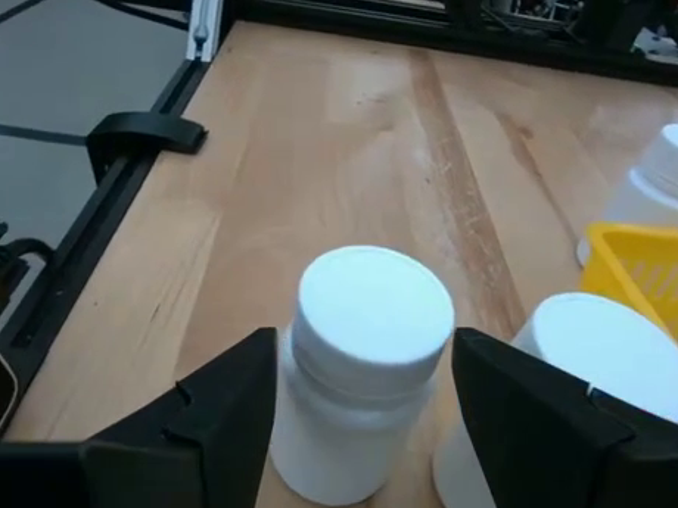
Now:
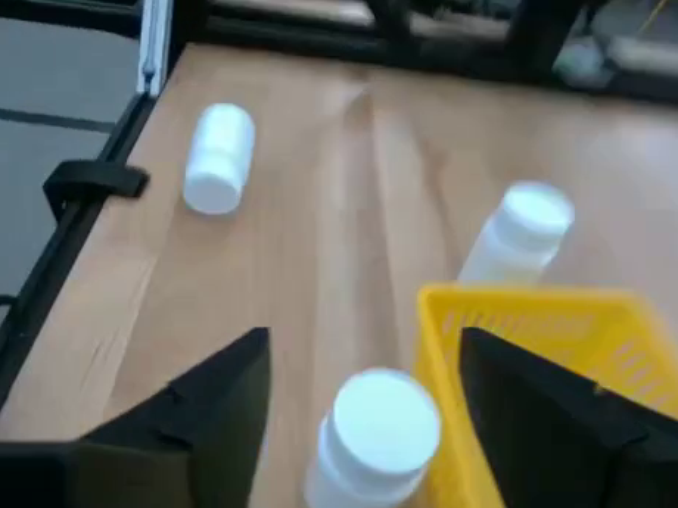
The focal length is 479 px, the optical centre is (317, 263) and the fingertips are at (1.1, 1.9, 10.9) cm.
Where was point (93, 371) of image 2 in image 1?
[154, 330]
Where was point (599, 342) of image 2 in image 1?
out of view
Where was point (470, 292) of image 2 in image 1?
[656, 233]
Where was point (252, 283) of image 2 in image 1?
[337, 243]
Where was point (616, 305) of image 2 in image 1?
out of view
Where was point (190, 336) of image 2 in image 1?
[266, 296]
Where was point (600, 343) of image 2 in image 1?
out of view
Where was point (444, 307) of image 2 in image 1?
[627, 250]
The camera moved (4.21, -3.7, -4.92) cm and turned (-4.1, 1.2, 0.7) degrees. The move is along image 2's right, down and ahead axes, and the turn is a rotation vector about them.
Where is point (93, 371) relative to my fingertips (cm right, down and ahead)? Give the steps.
Same point in image 1: (154, 330)
Lens distortion: small
With the camera's turn undone = (154, 330) rotated by (4.1, -1.2, -0.7) degrees = (145, 298)
Shift in y = 298 − 371 = -73 px
Pixels from centre = 298 − 263 = 35 px
Depth = (focal length × move down − pixels from centre × move ahead) / shift = (479 × (-3.7) − 35 × (-4.92)) / (-73) = (-1772.3 − (-172.2)) / (-73) = -1600.1 / (-73) = 21.9 cm
Right of the camera = (x − centre x) × depth / focal length = (93 − 317) × 21.9 / 479 = -10.2 cm
Down from the camera = (y − centre y) × depth / focal length = (371 − 263) × 21.9 / 479 = 4.9 cm
Offset = (right, down, depth) − fingertips = (-10.2, 4.9, 21.9) − (1.1, 1.9, 10.9) = (-11.3, 3.0, 11.0) cm
If I closed now, would that point be between the fingertips? no
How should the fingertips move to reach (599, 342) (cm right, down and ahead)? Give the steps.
Same point in image 1: out of view, so can't triangulate
Depth by eye ≈ 23.3 cm
Right of the camera = (x − centre x) × depth / focal length = (599 − 317) × 23.3 / 479 = 13.7 cm
Down from the camera = (y − centre y) × depth / focal length = (342 − 263) × 23.3 / 479 = 3.8 cm
Offset = (right, down, depth) − fingertips = (13.7, 3.8, 23.3) − (1.1, 1.9, 10.9) = (12.6, 1.9, 12.4) cm
If I closed now, would that point be between the fingertips? no
